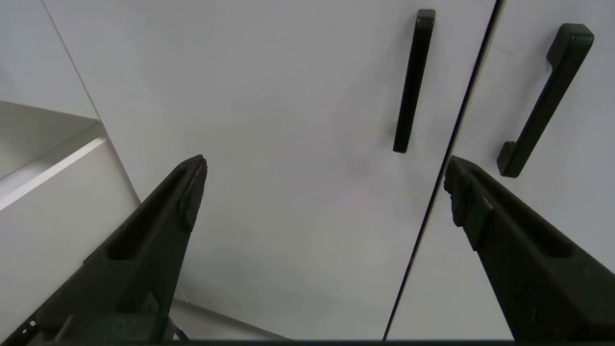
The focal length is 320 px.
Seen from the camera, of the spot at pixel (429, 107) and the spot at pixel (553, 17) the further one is the spot at pixel (429, 107).
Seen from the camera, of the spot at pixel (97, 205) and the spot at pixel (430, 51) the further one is the spot at pixel (97, 205).
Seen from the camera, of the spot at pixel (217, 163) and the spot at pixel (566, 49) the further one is the spot at pixel (217, 163).
